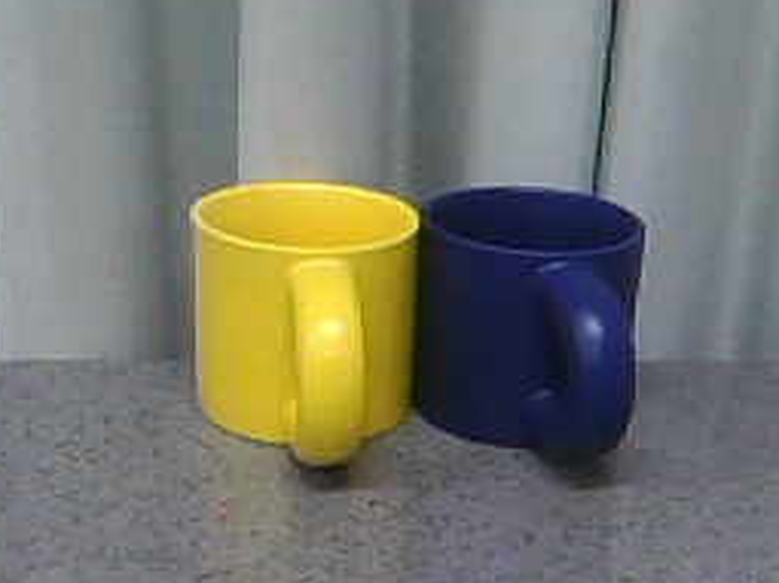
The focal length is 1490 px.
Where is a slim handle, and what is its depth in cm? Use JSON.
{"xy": [578, 416], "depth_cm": 55.0}
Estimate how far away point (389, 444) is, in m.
0.587
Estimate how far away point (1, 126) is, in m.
0.598
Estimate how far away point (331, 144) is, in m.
0.624
